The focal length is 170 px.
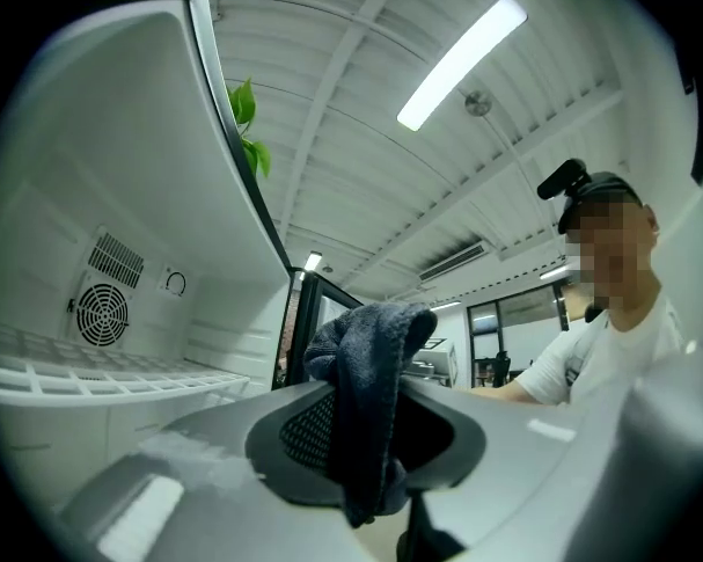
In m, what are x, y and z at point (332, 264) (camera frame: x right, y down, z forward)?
(-0.407, -0.357, 3.834)

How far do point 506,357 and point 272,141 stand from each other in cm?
471.2

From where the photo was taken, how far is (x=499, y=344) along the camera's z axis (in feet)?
11.33

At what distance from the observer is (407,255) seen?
3.17 m

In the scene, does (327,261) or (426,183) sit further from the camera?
(327,261)

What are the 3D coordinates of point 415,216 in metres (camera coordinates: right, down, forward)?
(0.903, -0.936, 2.348)

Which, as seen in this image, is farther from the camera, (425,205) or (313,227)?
(313,227)

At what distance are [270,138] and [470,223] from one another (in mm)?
2775

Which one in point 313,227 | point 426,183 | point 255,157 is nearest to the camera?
point 255,157

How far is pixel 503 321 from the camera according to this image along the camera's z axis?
3.53m

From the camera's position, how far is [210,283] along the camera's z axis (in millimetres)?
309

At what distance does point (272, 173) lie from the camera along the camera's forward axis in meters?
1.88

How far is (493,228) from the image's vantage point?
220.7cm

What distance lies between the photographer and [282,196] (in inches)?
87.10

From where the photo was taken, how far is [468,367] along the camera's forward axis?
387.0 cm

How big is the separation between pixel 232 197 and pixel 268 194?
2538 millimetres

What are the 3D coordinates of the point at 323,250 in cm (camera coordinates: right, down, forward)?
(-54.2, -58.9, 338.1)

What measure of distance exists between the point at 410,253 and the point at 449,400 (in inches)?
128.31

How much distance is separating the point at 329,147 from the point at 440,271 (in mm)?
2695

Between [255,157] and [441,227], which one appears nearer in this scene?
[255,157]

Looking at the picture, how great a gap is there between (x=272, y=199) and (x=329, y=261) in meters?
1.76

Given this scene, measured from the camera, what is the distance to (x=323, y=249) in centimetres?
333.8

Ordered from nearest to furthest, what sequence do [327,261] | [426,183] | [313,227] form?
[426,183] → [313,227] → [327,261]
